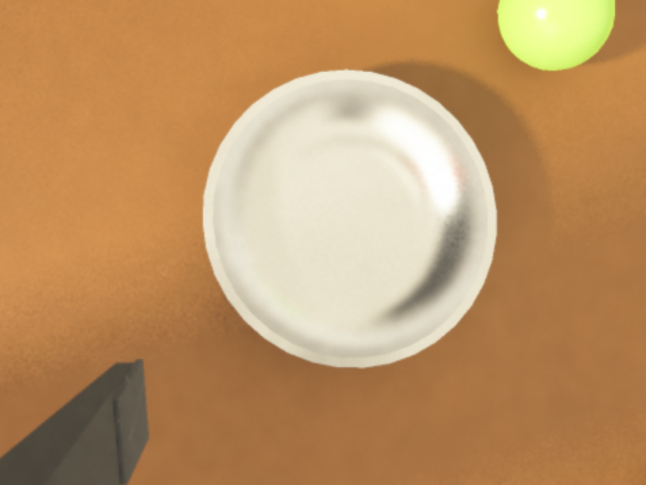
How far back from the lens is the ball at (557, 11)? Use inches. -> 10.6 in
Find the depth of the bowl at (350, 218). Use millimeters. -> 285 mm
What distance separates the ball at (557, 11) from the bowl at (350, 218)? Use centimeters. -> 9.7 cm
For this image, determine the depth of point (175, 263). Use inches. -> 10.9 in
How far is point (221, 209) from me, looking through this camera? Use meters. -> 0.266 m
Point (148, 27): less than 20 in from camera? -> yes
